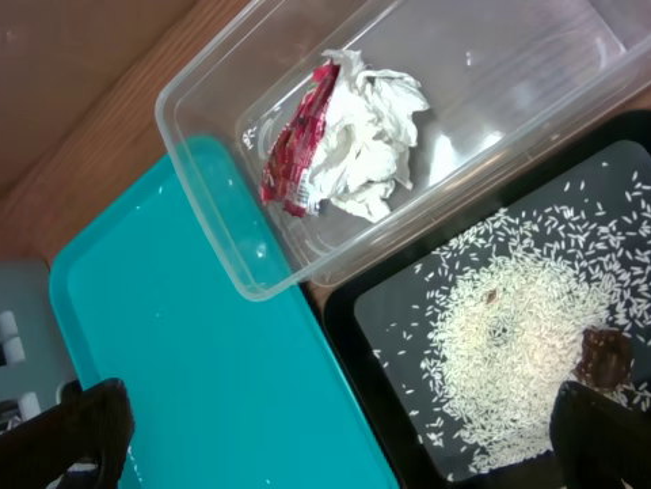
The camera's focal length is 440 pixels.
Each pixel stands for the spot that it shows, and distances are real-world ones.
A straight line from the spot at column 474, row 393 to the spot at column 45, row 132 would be 0.553 m long.
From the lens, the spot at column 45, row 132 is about 0.536 m away.
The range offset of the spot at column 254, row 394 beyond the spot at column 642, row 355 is 0.134 m.
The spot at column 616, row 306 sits 0.293 m from the camera.
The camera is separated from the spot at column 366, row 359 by 0.369 m.
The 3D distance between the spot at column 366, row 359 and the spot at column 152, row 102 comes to 0.361 m.
